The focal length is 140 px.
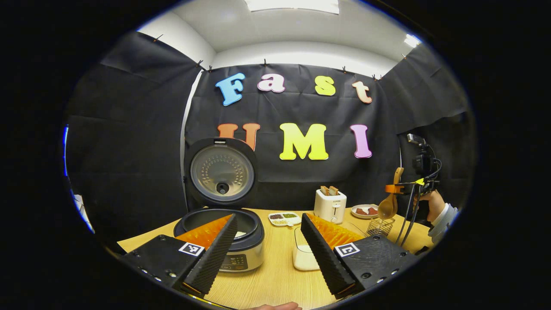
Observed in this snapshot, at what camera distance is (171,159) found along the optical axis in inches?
29.46

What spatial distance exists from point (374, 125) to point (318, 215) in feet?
2.837

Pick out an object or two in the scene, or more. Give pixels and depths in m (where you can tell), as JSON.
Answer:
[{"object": "small wire chopstick holder", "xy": [380, 226]}, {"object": "black-rimmed open rice cooker", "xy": [249, 248], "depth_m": 0.197}]

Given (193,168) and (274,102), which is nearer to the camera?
(193,168)

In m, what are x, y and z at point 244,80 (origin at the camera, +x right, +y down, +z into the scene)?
(-0.246, -0.693, 0.918)

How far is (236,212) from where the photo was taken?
1.166 ft

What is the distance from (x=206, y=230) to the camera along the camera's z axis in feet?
0.310

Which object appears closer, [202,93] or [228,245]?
[228,245]

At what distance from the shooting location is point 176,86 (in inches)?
26.69

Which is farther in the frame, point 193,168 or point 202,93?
point 202,93

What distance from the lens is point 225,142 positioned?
33.5cm

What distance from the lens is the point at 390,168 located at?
0.738 metres

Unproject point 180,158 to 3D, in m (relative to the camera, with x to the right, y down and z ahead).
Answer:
(-0.692, 0.007, 0.835)

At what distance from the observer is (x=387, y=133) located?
79.3cm

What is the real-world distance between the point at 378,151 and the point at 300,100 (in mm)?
718

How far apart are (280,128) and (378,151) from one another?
747 millimetres

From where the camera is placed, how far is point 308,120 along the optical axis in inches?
35.41

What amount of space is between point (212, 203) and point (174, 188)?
0.664 m
